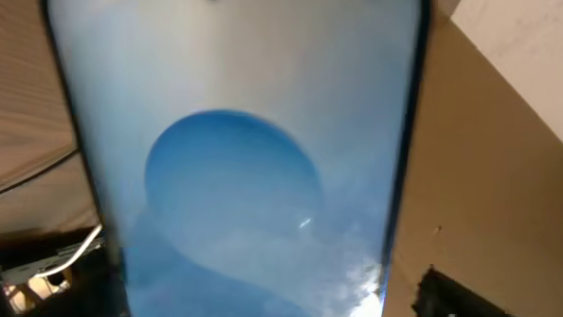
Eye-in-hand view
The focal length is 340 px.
[INFO] camera depth of the screen located at column 240, row 189 (m): 0.073
[INFO] pixel column 172, row 121 depth (from camera) (m): 0.067
[INFO] true distance pixel column 428, row 75 to pixel column 492, row 184 (m): 0.273
